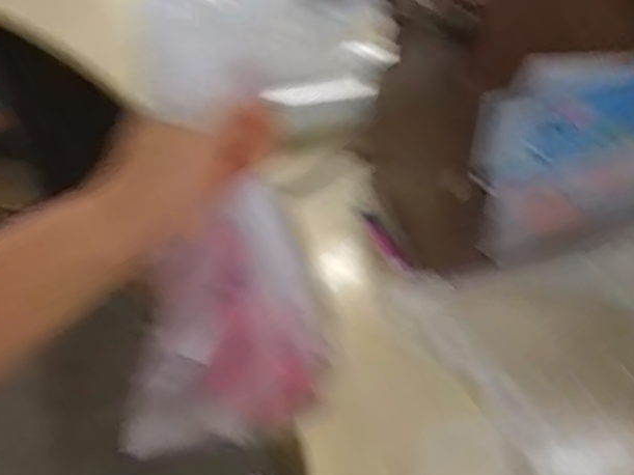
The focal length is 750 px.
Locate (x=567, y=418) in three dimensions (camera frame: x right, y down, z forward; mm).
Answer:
(217, 157, 652)

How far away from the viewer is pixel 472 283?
738 millimetres

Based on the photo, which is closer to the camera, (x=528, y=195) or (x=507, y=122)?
(x=507, y=122)

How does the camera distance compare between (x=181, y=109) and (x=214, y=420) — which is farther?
(x=214, y=420)

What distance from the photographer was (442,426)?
2.138 ft

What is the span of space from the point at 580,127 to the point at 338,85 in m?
0.309

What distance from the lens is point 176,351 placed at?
0.388 metres

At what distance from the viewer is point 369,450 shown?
0.639 m

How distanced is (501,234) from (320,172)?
243 millimetres

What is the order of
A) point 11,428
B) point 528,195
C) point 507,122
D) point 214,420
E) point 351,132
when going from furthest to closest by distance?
point 11,428
point 351,132
point 528,195
point 507,122
point 214,420

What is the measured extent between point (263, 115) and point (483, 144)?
11.08 inches

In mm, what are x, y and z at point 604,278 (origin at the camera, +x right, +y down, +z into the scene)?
(281, 40, 728)

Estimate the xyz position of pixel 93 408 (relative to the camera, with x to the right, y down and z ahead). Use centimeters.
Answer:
(-39.6, 30.2, 135.4)

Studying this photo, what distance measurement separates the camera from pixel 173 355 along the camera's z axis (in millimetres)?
388

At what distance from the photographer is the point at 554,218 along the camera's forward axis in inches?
28.33

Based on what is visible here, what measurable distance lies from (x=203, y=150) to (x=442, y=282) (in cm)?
40.2

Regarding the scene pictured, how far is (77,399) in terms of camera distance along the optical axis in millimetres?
1342

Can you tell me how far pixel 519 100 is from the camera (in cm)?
60.2

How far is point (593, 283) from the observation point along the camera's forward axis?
28.56 inches

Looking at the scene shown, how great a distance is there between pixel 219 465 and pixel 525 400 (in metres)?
0.851

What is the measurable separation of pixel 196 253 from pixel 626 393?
430 mm

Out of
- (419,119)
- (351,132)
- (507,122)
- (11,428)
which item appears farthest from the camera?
(11,428)

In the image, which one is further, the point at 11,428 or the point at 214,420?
the point at 11,428
